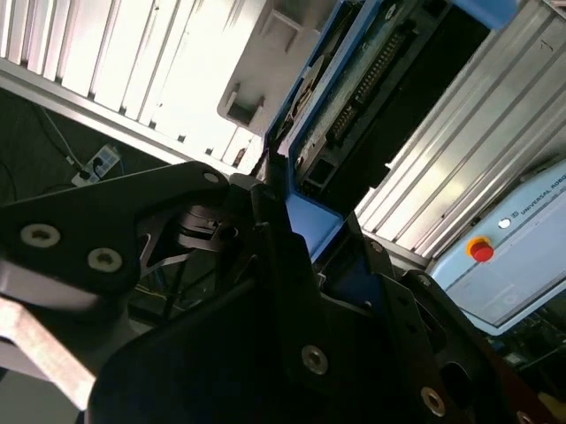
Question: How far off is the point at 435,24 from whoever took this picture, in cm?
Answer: about 9.9 centimeters

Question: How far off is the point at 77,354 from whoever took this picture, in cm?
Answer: about 6.2 centimeters

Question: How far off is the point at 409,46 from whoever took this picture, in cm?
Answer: about 10.4 centimeters

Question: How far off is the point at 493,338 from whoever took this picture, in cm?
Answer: about 178.2 centimeters

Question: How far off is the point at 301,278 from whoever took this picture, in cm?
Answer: about 8.5 centimeters

